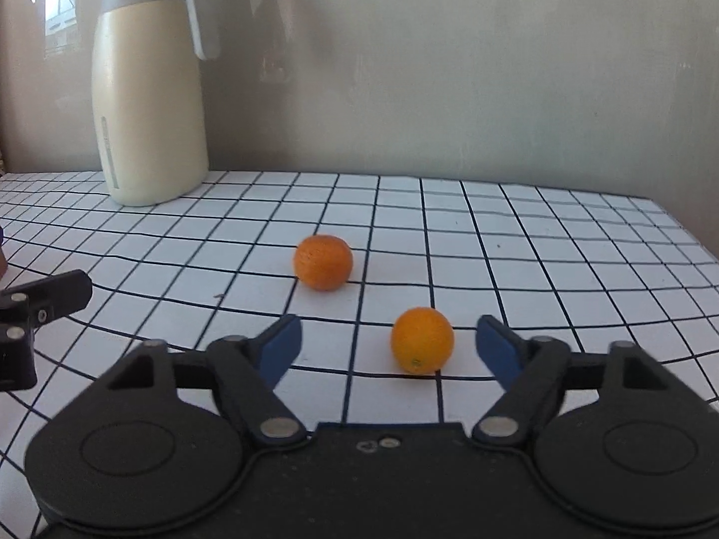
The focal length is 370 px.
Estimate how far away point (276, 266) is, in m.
0.269
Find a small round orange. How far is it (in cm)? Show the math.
Position in the image: (323, 257)
Opposite edges: (293, 263), (352, 263)
Size in the image = 352 - 293 = 59 px
Real size ~ 3.9 cm
Depth = focal length * real size / size in the image = 370 * 3.9 / 59 = 24.5 cm
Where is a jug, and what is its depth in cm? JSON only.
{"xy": [156, 21], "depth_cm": 26.7}
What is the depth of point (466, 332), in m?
0.220
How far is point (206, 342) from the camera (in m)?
0.197
